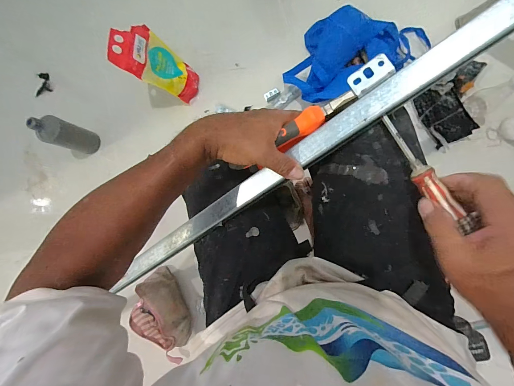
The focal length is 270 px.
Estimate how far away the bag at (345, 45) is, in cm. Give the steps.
Endpoints: (287, 84), (416, 27)
Real span ~ 39.6 cm
Span in the image = sqrt((416 - 287)**2 + (84 - 27)**2) = 141 px
Distance from the camera = focal length * real span / span in the image = 270 * 39.6 / 141 = 75.8 cm
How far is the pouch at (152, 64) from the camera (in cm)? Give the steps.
Endpoints: (108, 33), (199, 82)
Real span ~ 27.7 cm
Span in the image = sqrt((199 - 108)**2 + (82 - 33)**2) = 103 px
Distance from the camera = focal length * real span / span in the image = 270 * 27.7 / 103 = 72.6 cm
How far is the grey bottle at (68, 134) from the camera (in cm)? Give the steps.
Endpoints: (26, 120), (99, 147)
Real span ~ 22.0 cm
Span in the image = sqrt((99 - 26)**2 + (147 - 120)**2) = 78 px
Distance from the camera = focal length * real span / span in the image = 270 * 22.0 / 78 = 76.2 cm
